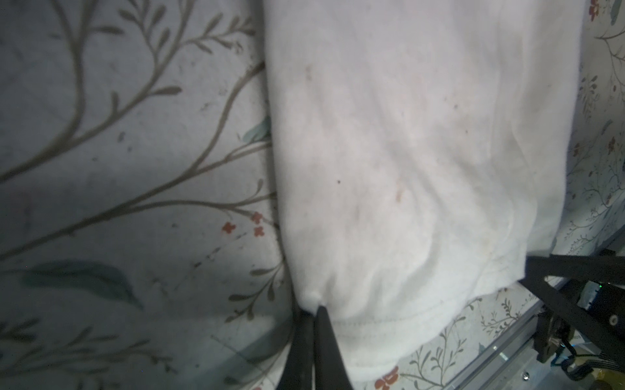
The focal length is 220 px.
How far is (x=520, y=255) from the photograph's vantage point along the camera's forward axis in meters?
0.140

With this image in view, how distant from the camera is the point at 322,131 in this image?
7.3 centimetres

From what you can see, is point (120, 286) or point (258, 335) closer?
point (120, 286)

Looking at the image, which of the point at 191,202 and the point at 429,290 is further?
the point at 429,290

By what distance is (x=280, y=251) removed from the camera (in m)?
0.085

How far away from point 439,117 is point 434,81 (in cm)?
1.4

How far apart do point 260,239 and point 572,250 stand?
356 mm

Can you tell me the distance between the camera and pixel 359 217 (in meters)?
0.084

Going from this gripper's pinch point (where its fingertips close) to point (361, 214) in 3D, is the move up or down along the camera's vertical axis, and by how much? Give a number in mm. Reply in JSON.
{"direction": "up", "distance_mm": 44}

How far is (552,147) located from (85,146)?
216mm

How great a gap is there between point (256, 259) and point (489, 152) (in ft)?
0.414

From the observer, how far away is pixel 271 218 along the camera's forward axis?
8.1cm

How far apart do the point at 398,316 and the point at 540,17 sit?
16.1 centimetres

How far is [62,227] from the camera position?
0.057 metres

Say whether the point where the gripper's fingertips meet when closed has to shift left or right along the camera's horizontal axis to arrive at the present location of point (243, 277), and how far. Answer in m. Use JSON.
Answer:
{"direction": "left", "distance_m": 0.025}

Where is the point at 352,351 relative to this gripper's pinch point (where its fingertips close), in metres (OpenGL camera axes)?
(0.018, -0.013, -0.002)

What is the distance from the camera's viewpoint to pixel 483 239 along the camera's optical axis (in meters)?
0.108

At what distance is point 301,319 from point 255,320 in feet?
0.060

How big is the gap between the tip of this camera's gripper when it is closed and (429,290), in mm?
54

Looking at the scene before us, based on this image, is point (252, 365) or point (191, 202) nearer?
point (191, 202)

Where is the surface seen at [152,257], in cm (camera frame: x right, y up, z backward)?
(-4.9, -1.8, -6.7)

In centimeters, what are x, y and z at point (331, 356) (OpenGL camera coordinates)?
(0.6, -4.6, -6.7)

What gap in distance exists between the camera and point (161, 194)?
0.065 m

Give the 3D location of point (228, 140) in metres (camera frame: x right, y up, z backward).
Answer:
(-0.027, 0.016, -0.070)

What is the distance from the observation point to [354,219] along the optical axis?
0.084 meters
